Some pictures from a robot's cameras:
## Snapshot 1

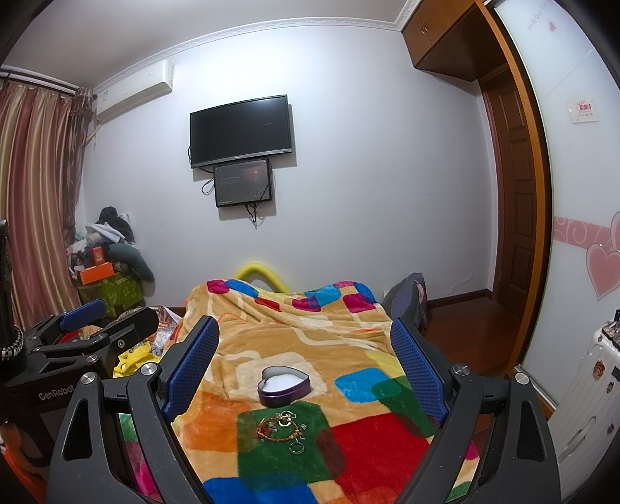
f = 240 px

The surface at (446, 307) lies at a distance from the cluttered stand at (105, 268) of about 8.9 feet.
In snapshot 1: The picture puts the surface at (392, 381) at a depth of 1.3 feet.
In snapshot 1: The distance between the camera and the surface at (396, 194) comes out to 5.2 feet.
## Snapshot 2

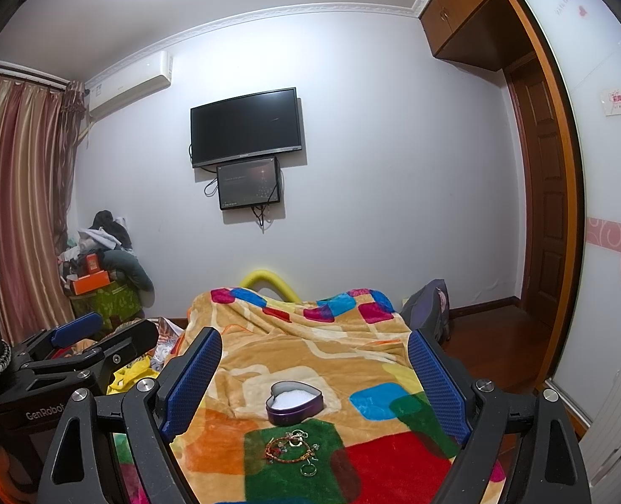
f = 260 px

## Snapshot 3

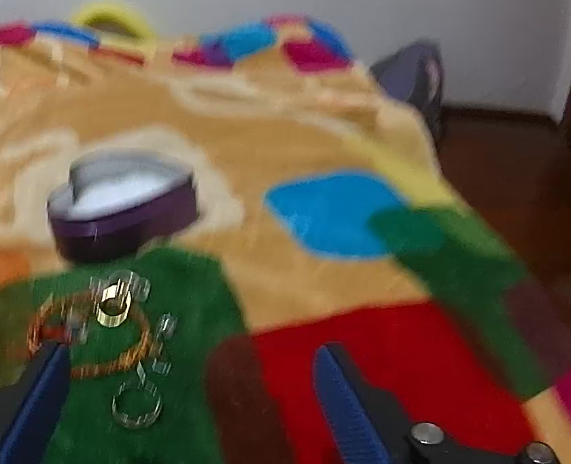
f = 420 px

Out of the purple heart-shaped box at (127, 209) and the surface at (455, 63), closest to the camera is the purple heart-shaped box at (127, 209).
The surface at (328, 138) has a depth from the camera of 1.3 feet.
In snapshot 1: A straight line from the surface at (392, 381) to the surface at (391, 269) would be 4.6 feet long.
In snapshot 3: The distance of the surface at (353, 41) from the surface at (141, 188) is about 4.7 feet.
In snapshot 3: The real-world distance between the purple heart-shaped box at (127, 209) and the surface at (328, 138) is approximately 0.7 feet.
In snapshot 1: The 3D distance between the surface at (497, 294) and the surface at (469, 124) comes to 5.0 feet.
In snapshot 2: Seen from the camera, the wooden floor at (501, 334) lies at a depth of 4.6 feet.
